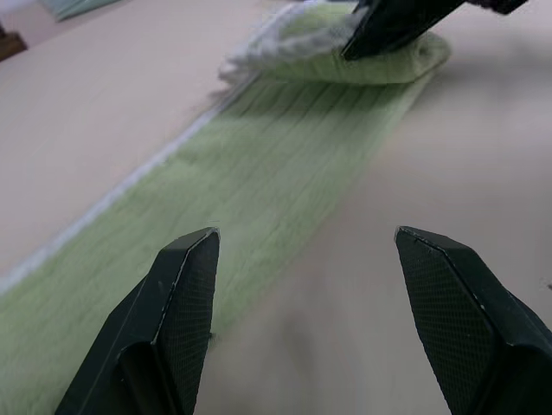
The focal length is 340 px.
> how about pixel (427, 344), is it farther than 5.1 cm from the camera
True or false?
True
> What is the depth value of pixel (90, 272)?
~15.7 cm
> How far does pixel (90, 272) sit from pixel (138, 189)?
~5.5 cm
> Roughly how far is pixel (45, 369) from pixel (449, 317) in the actual scene?
~14.3 cm
